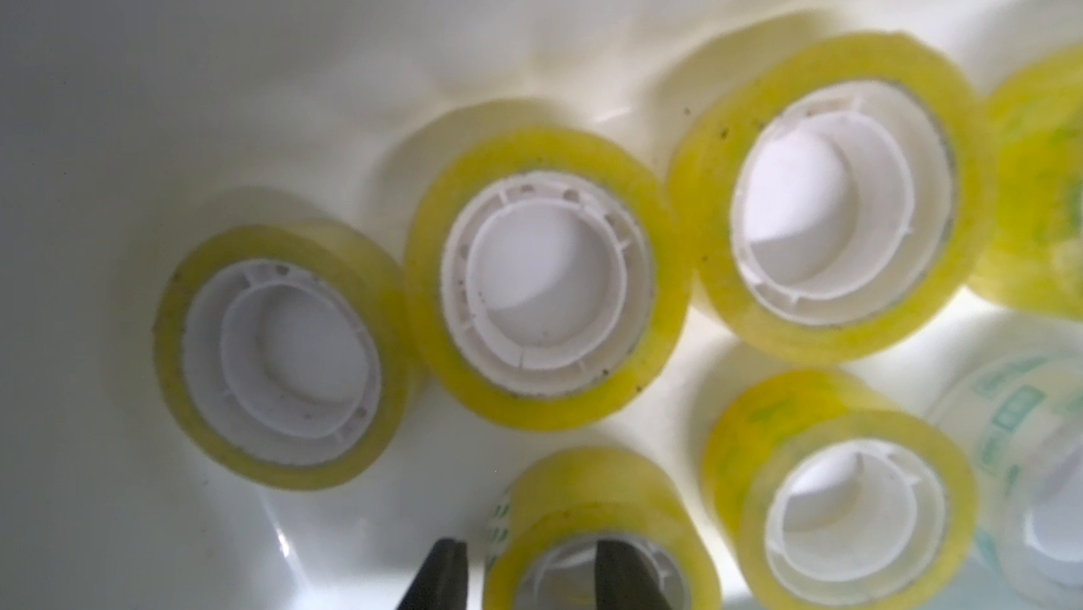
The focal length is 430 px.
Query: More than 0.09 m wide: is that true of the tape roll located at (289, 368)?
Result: No
